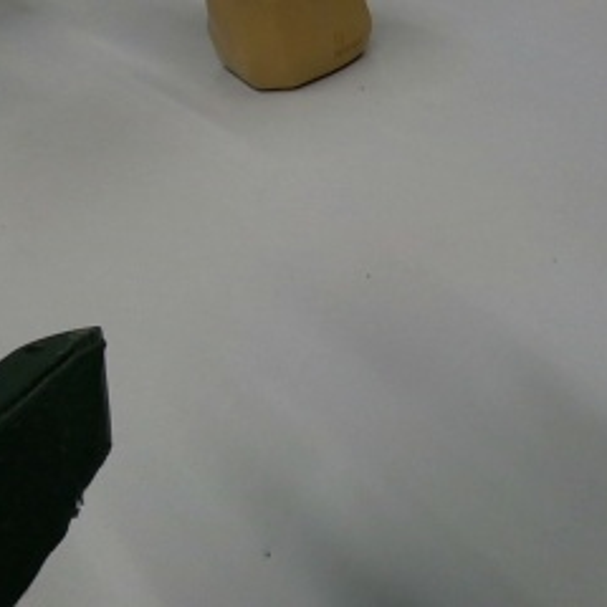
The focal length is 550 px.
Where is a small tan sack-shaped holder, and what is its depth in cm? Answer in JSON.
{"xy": [287, 39], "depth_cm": 26.3}
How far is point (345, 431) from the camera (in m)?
0.157
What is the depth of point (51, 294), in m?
0.209
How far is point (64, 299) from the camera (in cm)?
20.6
